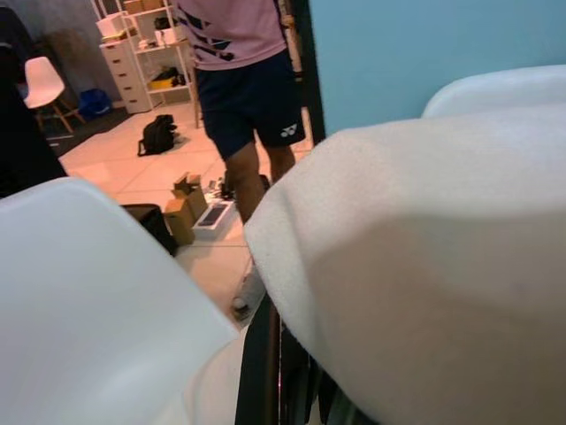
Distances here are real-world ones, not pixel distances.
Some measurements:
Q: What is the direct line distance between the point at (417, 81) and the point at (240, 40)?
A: 63.2 cm
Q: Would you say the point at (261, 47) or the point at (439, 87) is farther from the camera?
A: the point at (261, 47)
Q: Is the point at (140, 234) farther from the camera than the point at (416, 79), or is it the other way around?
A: the point at (140, 234)
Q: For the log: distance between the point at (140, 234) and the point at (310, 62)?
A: 41.5 cm
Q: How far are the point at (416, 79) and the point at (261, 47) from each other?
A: 60.6 cm
